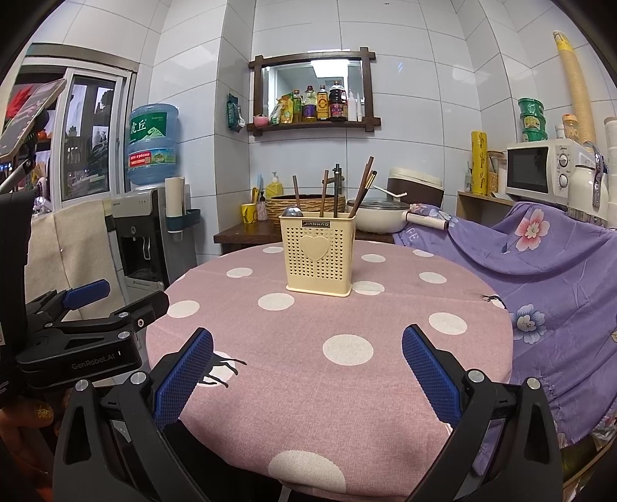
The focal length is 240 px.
Along the camera's optical axis, how much farther is the spot at pixel 468,100 than the spot at pixel 307,356? Use cm. 67 centimetres
Along the camera's optical axis, how much farther is the spot at pixel 163,129 than the spot at pixel 262,447? Use cm. 63 centimetres
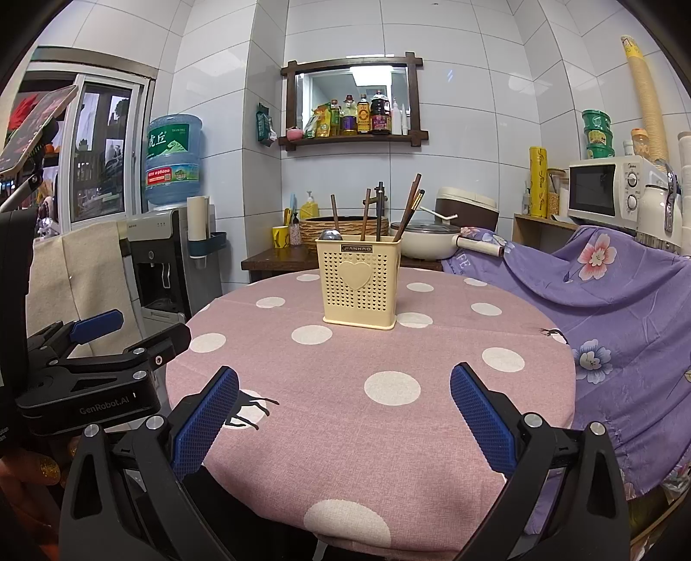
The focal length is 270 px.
Along the camera's optical axis, how much farther is the spot at pixel 271,123 than the spot at pixel 430,497? Use cm. 88 centimetres
Along the camera's optical axis, how much farther is the spot at pixel 335,195 than the spot at pixel 143,363? Use cm. 124 centimetres
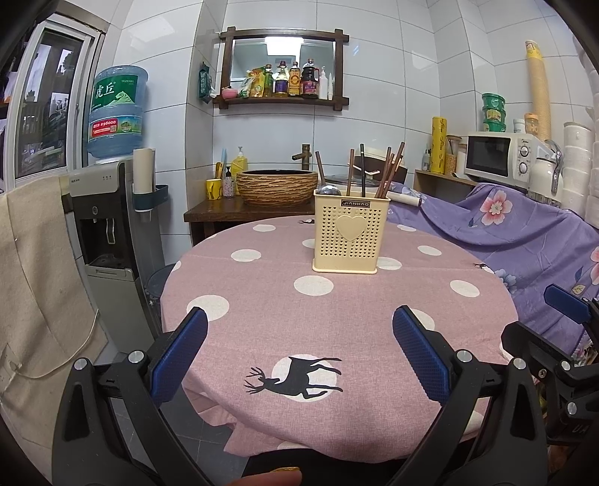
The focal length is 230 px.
Along the camera's optical axis, how much farther is the spot at pixel 397,197 than the spot at pixel 287,256? Use cm. 38 centimetres
Along the camera's optical axis, how much farther is the spot at pixel 334,164 than the spot at pixel 156,125? Use cm. 53 centimetres
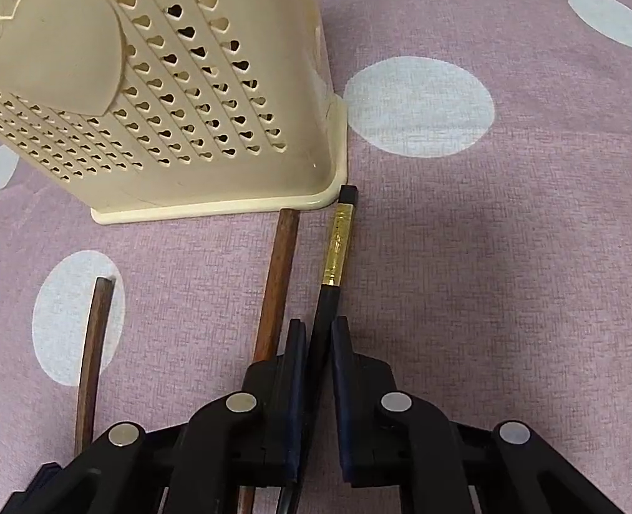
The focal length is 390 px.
Along the camera's optical axis, how much farther is the spot at pixel 332,447 than the spot at pixel 282,38? Use cm. 4 centimetres
